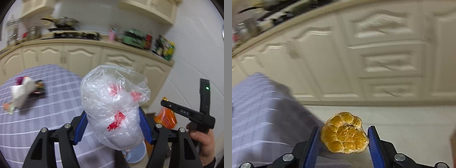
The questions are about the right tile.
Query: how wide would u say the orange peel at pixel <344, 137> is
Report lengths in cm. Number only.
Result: 3.6
